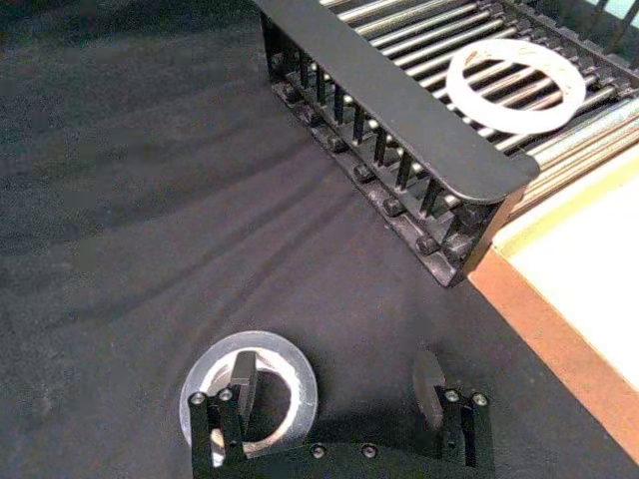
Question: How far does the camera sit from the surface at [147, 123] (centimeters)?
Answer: That's 30.2 cm.

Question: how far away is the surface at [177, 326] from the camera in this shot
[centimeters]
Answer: About 21.3 cm from the camera.

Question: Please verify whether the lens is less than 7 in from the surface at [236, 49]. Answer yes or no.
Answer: No

